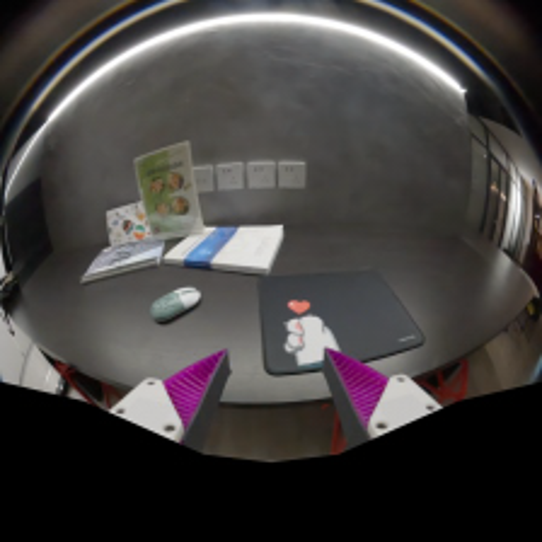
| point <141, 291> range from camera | 44 centimetres. |
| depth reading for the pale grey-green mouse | 37 centimetres. |
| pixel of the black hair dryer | No black hair dryer in view. |
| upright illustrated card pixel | <163, 180> |
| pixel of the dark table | <97, 327> |
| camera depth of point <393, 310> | 37 centimetres. |
